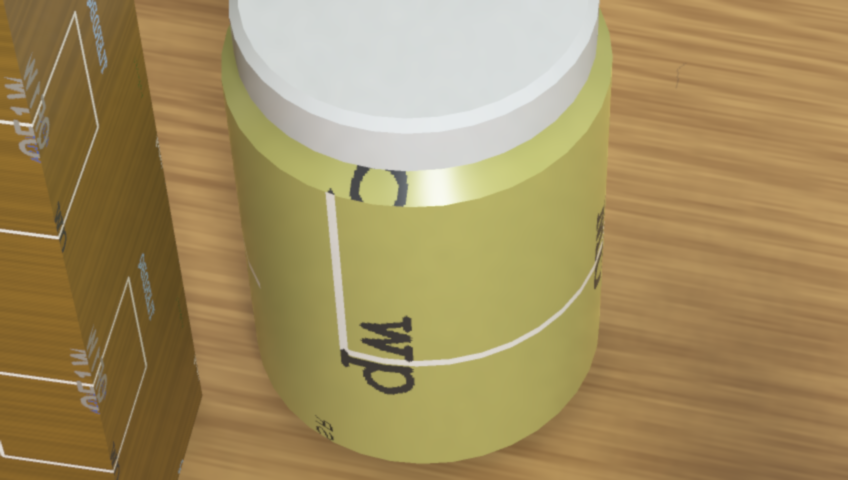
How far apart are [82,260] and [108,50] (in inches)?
1.53

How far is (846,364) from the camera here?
557 mm

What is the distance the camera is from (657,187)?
59.2cm

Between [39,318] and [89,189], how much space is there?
1.04 inches

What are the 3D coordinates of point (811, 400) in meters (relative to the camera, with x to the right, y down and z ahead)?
(0.089, 0.037, 0.551)

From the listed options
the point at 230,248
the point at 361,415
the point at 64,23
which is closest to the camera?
the point at 64,23

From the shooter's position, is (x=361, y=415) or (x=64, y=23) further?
(x=361, y=415)

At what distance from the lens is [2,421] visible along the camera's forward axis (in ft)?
1.56

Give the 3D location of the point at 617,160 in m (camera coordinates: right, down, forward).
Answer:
(0.048, -0.020, 0.597)

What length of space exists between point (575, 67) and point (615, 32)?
16.3 centimetres

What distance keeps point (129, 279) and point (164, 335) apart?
37 mm

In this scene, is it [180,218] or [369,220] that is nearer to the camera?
[369,220]

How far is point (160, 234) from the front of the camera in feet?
1.63

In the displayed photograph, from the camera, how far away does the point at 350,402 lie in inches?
20.61

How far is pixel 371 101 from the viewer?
17.95 inches

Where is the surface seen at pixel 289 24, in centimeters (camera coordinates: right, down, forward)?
(-2.6, -4.2, 46.9)

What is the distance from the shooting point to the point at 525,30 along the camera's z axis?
466mm

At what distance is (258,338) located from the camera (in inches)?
21.62

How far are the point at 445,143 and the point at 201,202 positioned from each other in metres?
0.15

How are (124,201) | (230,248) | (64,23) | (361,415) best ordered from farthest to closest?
1. (230,248)
2. (361,415)
3. (124,201)
4. (64,23)

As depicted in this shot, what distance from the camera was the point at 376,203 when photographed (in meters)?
0.47

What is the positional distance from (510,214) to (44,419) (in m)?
0.10

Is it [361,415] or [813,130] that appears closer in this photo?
[361,415]
